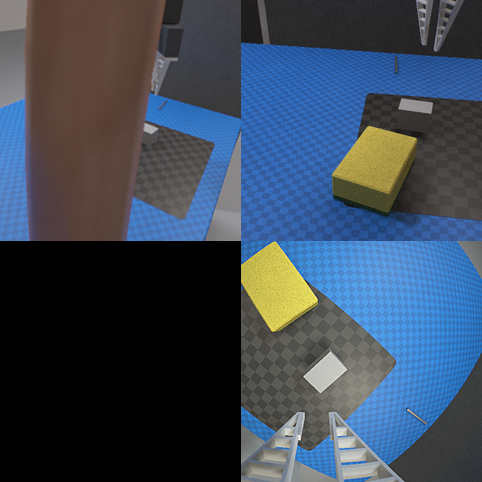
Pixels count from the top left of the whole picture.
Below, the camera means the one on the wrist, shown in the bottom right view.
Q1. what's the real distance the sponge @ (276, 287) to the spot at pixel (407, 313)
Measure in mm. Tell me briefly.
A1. Around 214 millimetres.

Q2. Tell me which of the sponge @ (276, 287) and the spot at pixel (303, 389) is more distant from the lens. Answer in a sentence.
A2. The spot at pixel (303, 389) is more distant.

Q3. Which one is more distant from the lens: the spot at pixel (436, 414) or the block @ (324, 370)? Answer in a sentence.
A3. The more distant is the spot at pixel (436, 414).

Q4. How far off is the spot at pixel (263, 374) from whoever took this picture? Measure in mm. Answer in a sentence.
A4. The depth is 220 millimetres.

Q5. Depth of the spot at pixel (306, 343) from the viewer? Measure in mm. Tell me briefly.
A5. Depth: 228 millimetres.

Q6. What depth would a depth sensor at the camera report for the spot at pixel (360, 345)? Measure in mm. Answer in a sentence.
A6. I'd estimate 252 millimetres.

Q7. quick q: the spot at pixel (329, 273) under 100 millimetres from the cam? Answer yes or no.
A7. no

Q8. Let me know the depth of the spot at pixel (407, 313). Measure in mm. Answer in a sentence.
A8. The camera is 263 millimetres from the spot at pixel (407, 313).

